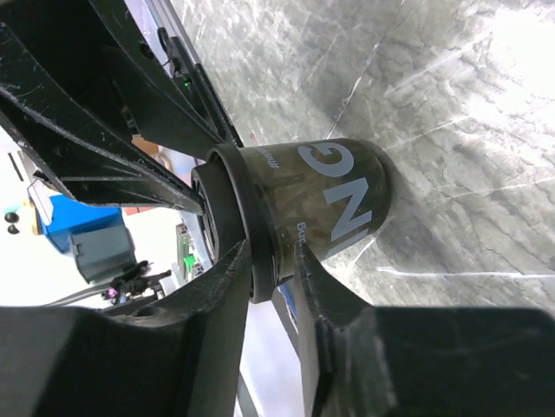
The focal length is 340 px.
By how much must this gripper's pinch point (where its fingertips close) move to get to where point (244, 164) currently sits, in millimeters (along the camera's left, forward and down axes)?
(13, 11, -38)

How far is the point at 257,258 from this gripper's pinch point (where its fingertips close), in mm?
10

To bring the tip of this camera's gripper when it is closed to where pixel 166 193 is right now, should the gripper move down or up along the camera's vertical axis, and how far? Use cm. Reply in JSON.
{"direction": "up", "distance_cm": 2.6}

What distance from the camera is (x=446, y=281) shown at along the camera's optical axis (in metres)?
0.192

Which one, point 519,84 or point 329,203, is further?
point 329,203

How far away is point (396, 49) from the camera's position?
17.8 centimetres

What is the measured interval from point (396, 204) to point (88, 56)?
0.197 meters

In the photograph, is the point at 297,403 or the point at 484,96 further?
the point at 297,403

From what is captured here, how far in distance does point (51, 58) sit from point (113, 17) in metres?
0.037

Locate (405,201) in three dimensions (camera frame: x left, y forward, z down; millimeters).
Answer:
(-72, 202, -3)

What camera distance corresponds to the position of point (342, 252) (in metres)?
0.279

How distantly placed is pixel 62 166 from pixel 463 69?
0.686 ft

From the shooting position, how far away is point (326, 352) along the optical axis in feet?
0.159

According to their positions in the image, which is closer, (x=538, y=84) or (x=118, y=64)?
(x=538, y=84)

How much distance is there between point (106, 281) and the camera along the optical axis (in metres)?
2.421

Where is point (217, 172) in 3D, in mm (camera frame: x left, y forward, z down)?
(33, 169, -17)

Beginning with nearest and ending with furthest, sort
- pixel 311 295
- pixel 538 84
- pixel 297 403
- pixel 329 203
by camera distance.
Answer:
pixel 311 295 < pixel 538 84 < pixel 329 203 < pixel 297 403

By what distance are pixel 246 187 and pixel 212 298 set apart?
0.254 feet

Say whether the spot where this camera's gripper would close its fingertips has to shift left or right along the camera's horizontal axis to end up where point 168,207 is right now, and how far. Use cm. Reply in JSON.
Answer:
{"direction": "left", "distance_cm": 6.4}

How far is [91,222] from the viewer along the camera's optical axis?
2.354 metres

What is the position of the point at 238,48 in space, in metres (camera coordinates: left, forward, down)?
(0.047, 0.344, -0.160)

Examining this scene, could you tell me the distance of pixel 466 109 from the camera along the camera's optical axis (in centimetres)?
15.4

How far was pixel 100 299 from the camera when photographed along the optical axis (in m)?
2.373

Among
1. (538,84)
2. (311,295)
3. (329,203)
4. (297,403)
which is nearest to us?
(311,295)

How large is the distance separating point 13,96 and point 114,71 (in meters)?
0.063

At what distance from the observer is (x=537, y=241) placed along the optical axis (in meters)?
0.143

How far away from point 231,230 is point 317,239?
0.152 feet
